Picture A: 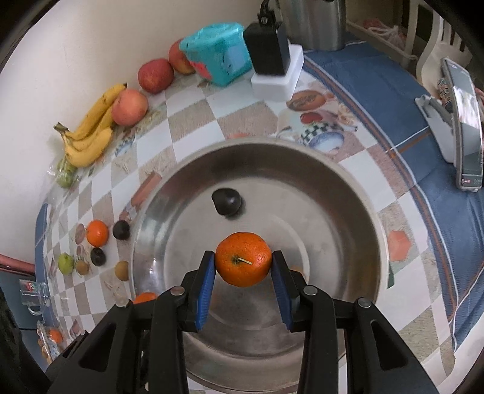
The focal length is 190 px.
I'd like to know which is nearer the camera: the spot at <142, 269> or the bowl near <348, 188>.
bowl near <348, 188>
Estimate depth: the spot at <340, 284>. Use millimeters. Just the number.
134
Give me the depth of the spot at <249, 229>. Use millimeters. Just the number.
174
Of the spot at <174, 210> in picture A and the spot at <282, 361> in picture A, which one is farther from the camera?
spot at <174, 210> in picture A
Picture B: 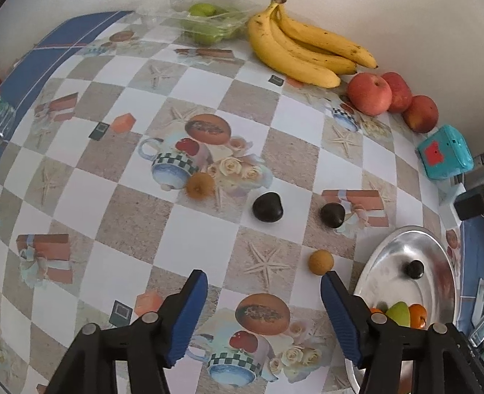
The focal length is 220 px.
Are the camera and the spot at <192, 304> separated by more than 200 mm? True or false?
false
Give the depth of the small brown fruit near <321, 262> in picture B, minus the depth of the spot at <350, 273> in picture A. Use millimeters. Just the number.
63
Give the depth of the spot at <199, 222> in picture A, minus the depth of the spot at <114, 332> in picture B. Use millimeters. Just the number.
124
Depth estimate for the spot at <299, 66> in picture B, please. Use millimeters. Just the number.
277
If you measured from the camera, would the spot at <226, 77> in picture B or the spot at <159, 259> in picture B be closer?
spot at <159, 259> in picture B
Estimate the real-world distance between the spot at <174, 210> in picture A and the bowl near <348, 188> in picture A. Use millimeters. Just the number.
168
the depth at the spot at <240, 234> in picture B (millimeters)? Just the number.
210
